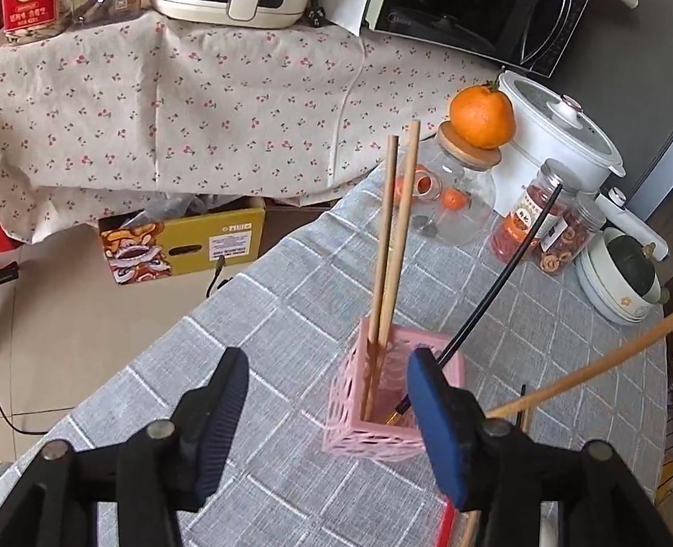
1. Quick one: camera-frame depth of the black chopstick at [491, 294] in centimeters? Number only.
23.7
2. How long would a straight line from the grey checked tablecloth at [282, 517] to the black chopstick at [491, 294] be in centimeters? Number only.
22.3
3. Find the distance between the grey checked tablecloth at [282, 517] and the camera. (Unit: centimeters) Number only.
23.5
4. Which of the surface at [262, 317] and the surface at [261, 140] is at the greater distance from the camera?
surface at [261, 140]
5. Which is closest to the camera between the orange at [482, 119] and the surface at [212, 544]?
surface at [212, 544]
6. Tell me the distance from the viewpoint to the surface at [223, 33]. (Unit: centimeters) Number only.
40.1
